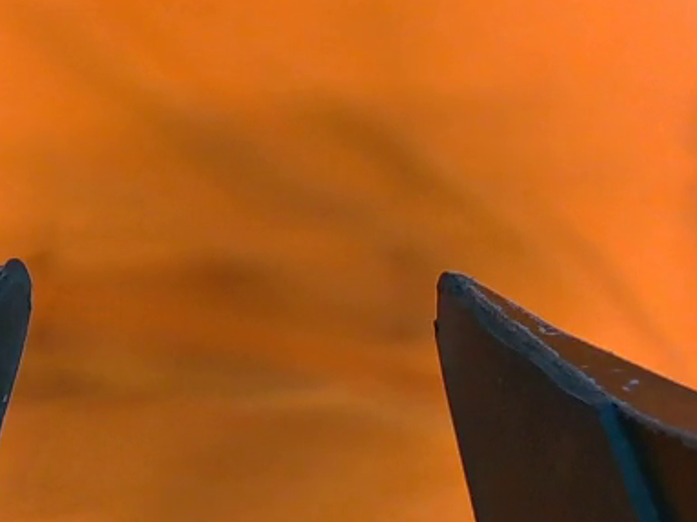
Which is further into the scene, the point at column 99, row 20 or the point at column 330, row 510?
the point at column 330, row 510
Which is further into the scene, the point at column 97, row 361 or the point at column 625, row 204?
the point at column 625, row 204
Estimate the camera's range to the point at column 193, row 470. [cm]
roughly 19.1 centimeters
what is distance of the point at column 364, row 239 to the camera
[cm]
roughly 19.9 centimeters
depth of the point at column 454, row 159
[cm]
roughly 20.5 centimeters
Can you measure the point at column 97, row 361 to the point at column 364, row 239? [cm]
roughly 7.8 centimeters
